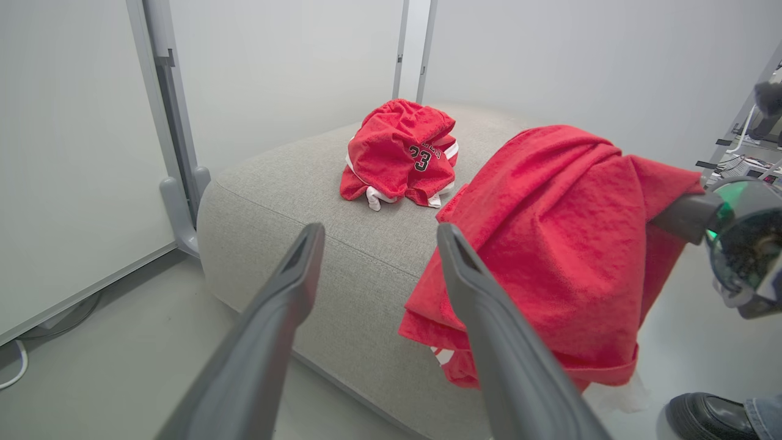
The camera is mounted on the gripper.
- Can you estimate how wide the garment at (403, 148) actually is?
Options: 4.2 centimeters | 14.9 centimeters | 7.9 centimeters
- 14.9 centimeters
- Checking: how far is the garment at (403, 148) from the red cloth at (555, 208)?
Options: 24.1 centimeters | 52.2 centimeters | 113.4 centimeters | 11.1 centimeters
- 24.1 centimeters
- The garment at (403, 148) and the red cloth at (555, 208): which of them is farther from the lens?
Options: the red cloth | the garment
- the garment
